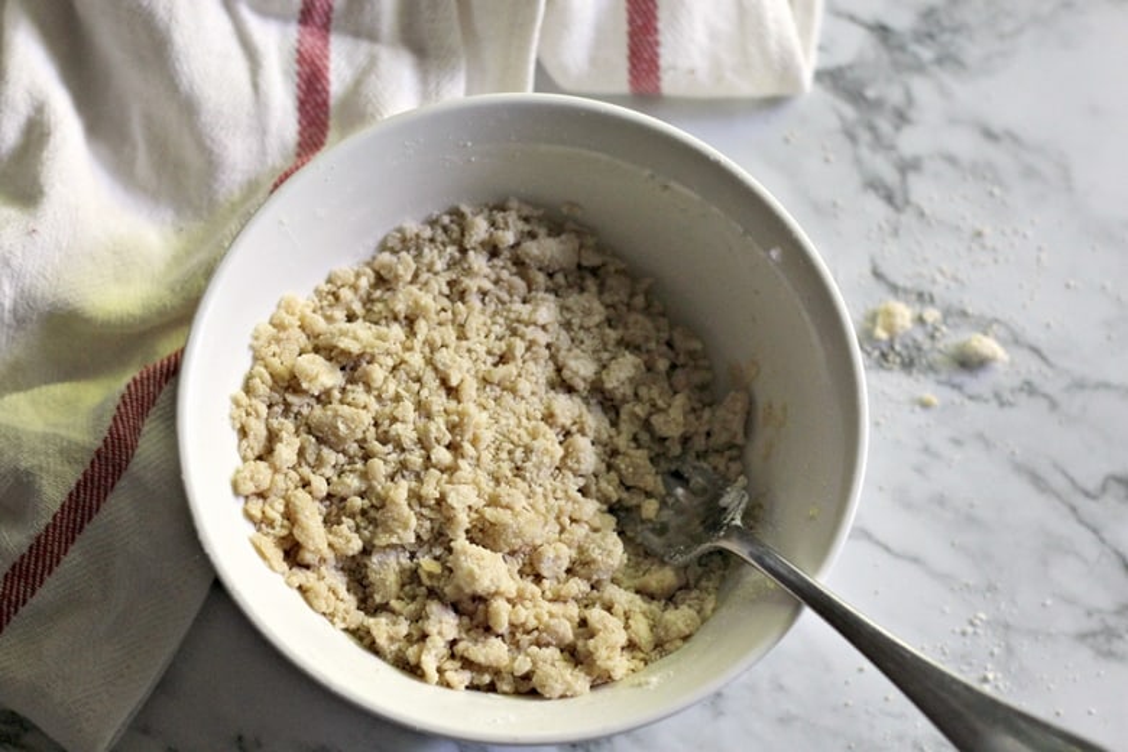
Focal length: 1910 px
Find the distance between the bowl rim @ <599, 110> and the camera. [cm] Approx. 46.0 centimetres.
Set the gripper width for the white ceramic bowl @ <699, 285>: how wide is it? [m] Approx. 0.162 metres.
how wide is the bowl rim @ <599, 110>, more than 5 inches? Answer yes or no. Yes.
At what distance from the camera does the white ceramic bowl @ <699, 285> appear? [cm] Approx. 48.3 centimetres.
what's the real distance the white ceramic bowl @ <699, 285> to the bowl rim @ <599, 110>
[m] Approx. 0.054 metres.
